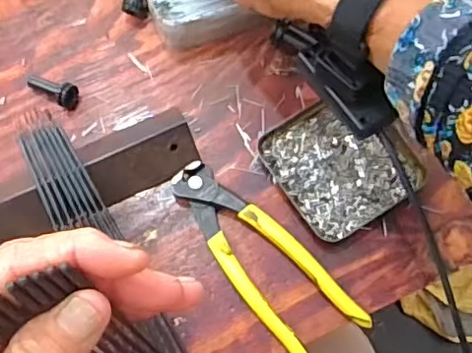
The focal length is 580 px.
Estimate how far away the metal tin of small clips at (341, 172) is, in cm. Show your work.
Endpoints: (291, 205), (401, 131)
Actual span ≈ 9.8 cm
Span in pixels = √((401 - 291)² + (205 - 131)²) = 133 px
Depth = focal length · actual span / span in pixels = 580 · 9.8 / 133 = 42.7 cm
